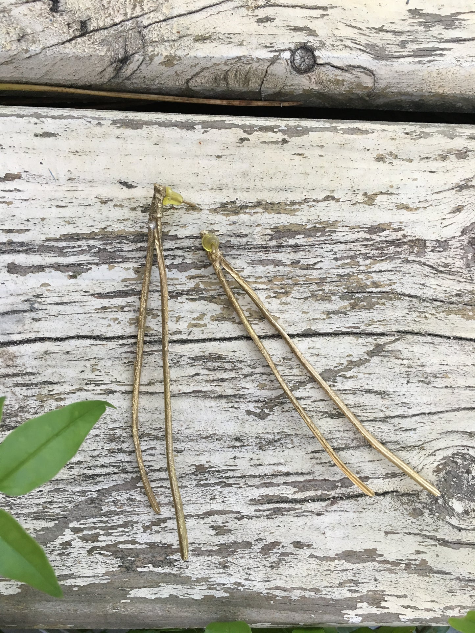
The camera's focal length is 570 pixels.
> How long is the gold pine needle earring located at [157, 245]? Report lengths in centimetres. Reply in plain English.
About 9.5 cm, I think.
